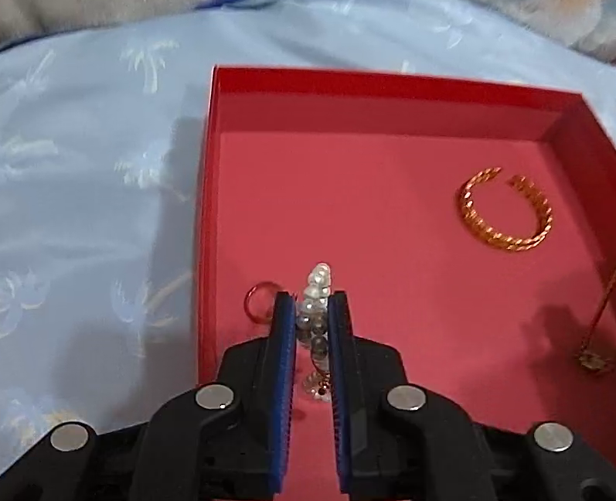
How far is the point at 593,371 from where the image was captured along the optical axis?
219 millimetres

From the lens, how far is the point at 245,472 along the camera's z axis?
0.223ft

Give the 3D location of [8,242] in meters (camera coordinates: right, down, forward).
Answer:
(-0.163, 0.001, 0.222)

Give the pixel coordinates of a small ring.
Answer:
(260, 298)

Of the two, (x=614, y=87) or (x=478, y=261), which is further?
(x=614, y=87)

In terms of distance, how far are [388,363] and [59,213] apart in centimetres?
21.4

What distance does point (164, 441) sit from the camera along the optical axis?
67mm

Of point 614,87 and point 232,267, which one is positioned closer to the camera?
point 232,267

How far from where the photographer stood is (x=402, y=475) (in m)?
0.068

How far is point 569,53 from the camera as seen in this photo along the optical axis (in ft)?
1.098

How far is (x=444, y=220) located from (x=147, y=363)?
0.572ft

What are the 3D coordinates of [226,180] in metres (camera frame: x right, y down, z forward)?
(-0.045, -0.038, 0.258)

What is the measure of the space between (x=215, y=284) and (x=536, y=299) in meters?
0.169

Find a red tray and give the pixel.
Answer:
(233, 174)

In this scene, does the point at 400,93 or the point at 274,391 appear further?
the point at 400,93

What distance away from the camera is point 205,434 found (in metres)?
0.073

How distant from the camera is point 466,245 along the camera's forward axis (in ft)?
0.835

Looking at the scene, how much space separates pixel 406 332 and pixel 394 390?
5.78 inches

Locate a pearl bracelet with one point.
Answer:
(316, 298)

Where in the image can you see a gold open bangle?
(505, 209)

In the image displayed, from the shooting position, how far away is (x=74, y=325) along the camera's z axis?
20.8cm
